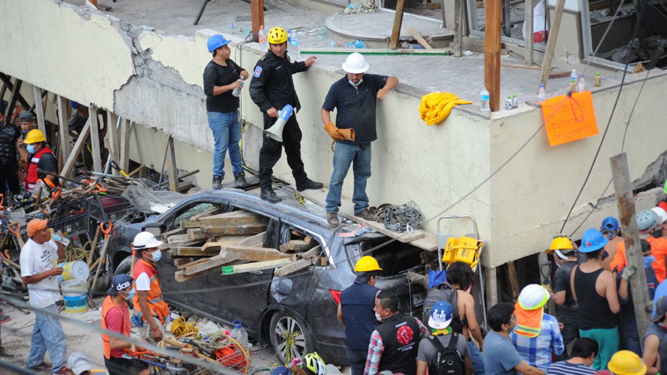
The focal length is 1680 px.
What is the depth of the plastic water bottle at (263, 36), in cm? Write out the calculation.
Edge pixels: (261, 25), (264, 50)
True size ≈ 33.7 cm
Size in pixels = √((264 − 261)² + (50 − 25)²) = 25 px
Depth = focal length × true size ÷ size in pixels = 1680 × 33.7 ÷ 25 = 2264.6 cm
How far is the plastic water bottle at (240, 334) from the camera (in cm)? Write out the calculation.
Edge pixels: (232, 321), (246, 345)
True size ≈ 29.0 cm
Size in pixels = √((246 − 232)² + (345 − 321)²) = 28 px
Depth = focal length × true size ÷ size in pixels = 1680 × 29.0 ÷ 28 = 1740.0 cm
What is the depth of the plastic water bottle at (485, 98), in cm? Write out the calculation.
Edge pixels: (484, 88), (485, 111)
True size ≈ 21.6 cm
Size in pixels = √((485 − 484)² + (111 − 88)²) = 23 px
Depth = focal length × true size ÷ size in pixels = 1680 × 21.6 ÷ 23 = 1577.7 cm
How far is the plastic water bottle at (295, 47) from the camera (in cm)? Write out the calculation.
Edge pixels: (294, 29), (295, 60)
True size ≈ 39.6 cm
Size in pixels = √((295 − 294)² + (60 − 29)²) = 31 px
Depth = focal length × true size ÷ size in pixels = 1680 × 39.6 ÷ 31 = 2146.1 cm
